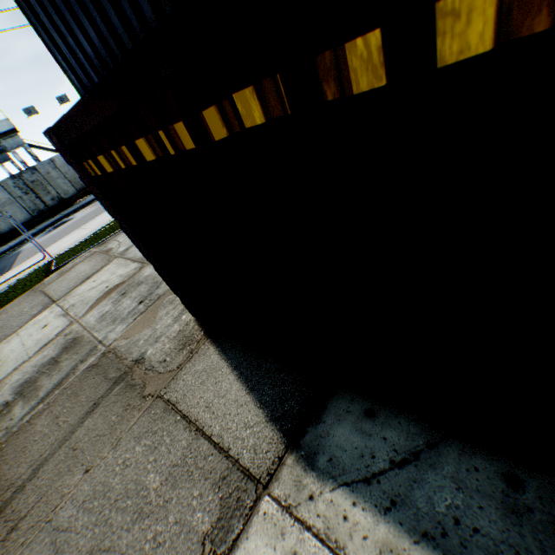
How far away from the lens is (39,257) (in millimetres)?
12453

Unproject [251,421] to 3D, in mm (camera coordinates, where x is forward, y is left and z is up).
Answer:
(2904, 277, -1511)

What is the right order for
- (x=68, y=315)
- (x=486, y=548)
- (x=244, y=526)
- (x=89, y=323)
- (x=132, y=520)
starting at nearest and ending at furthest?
1. (x=486, y=548)
2. (x=244, y=526)
3. (x=132, y=520)
4. (x=89, y=323)
5. (x=68, y=315)

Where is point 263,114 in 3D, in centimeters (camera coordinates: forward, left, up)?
(135, 7, 79)

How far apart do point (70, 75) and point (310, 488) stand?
607 centimetres

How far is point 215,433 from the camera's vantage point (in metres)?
2.96

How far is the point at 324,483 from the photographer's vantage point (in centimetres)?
227

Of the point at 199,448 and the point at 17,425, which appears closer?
the point at 199,448

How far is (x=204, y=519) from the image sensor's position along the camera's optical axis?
2395 millimetres

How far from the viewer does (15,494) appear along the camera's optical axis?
3.31 m

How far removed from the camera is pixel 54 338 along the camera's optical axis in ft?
19.6

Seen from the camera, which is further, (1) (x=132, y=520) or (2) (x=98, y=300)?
(2) (x=98, y=300)

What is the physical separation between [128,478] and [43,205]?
83.9 ft

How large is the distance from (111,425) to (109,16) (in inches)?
189

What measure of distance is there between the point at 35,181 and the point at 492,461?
2826 cm

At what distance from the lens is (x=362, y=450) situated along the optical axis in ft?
7.70

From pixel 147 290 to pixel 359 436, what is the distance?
17.1 feet

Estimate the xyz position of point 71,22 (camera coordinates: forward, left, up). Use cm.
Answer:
(344, 255, 315)

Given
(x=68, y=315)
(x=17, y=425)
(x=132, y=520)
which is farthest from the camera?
(x=68, y=315)

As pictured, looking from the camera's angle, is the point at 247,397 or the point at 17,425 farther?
the point at 17,425

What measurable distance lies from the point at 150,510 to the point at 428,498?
8.00 feet

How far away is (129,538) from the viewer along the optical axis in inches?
98.3

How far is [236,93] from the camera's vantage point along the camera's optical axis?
135 cm
